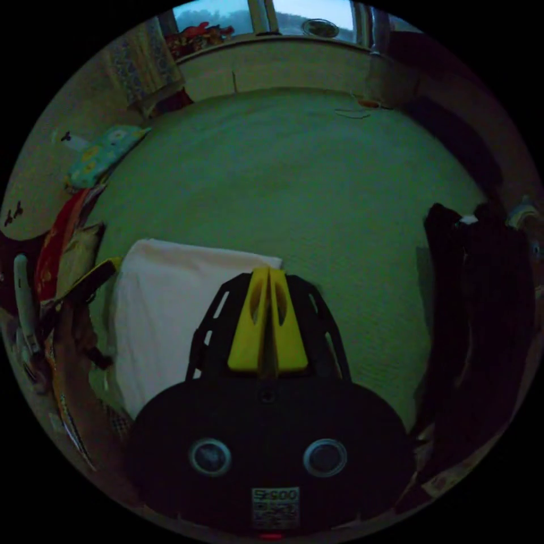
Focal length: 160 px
Please identify which of pixel (365, 156) and pixel (147, 189) is nearest the camera. Return JSON.
=> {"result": "pixel (365, 156)"}
Camera distance of pixel (136, 349) in mm? Return JSON.
=> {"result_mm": 244}
Which one is deeper in the image, pixel (294, 163) or pixel (379, 247)? Return JSON.
=> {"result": "pixel (294, 163)"}
What's the camera's distance to pixel (356, 283) in mm? Return JSON.
=> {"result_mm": 246}
Tell me the distance between the camera and pixel (309, 171). In mm, please. Return JSON.
=> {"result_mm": 336}
